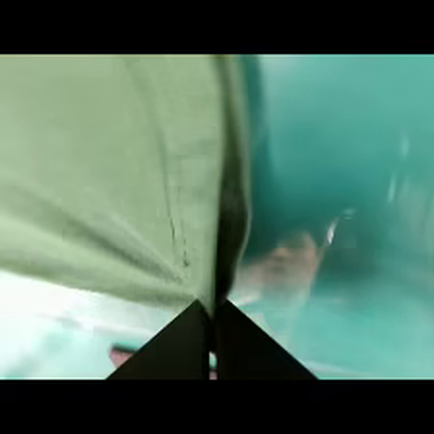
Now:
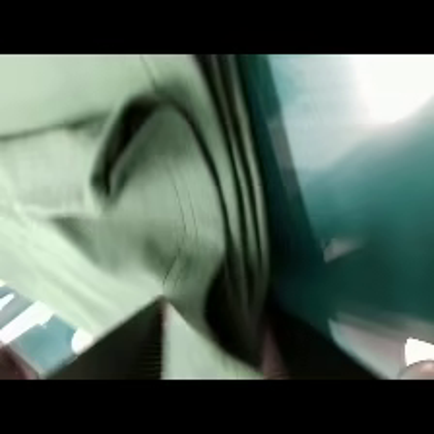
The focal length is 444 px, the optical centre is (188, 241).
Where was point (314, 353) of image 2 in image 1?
on the gripper
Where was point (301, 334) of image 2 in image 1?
on the gripper
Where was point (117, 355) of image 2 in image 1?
on the gripper
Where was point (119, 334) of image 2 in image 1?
on the gripper
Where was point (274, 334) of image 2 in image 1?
on the gripper
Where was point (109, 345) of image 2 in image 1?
on the gripper
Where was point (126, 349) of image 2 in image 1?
on the gripper
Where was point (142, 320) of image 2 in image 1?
on the gripper
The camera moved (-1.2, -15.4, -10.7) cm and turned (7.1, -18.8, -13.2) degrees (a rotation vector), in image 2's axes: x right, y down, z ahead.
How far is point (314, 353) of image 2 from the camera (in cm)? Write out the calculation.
In image 1: it moves with the camera, so can't triangulate
Depth by eye ~ 12.1 cm
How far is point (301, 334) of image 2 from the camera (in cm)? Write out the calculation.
In image 1: it moves with the camera, so can't triangulate
Depth by eye ~ 13.4 cm
